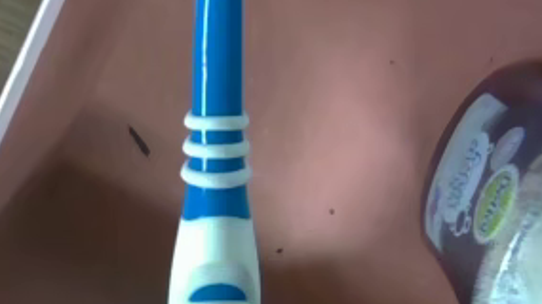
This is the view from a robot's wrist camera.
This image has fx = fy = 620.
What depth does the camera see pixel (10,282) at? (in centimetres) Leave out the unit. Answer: 25.0
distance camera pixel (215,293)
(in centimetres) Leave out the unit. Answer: 8.4
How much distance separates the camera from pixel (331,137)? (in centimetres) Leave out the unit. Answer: 26.8
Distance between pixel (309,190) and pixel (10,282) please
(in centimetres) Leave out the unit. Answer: 13.4
